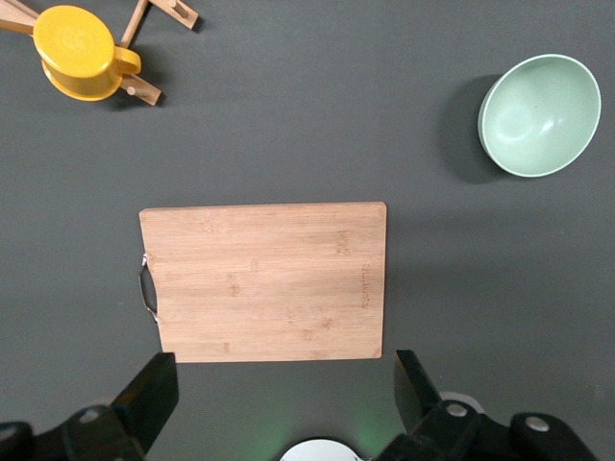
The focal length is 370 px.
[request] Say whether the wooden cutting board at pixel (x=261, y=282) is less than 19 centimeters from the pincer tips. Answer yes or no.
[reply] no
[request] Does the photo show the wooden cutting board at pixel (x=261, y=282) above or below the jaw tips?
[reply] above
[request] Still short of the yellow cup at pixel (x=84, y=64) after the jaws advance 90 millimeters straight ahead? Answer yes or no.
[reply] yes
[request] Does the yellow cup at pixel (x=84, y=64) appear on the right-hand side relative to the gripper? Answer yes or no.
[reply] no
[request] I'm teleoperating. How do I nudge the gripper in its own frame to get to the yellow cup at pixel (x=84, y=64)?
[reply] left 21.0 centimeters / up 21.0 centimeters / forward 21.4 centimeters
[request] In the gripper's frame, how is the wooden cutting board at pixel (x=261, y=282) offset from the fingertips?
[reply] left 5.9 centimeters / down 3.7 centimeters / forward 35.8 centimeters
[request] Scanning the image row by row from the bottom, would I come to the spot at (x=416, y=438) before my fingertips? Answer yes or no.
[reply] yes
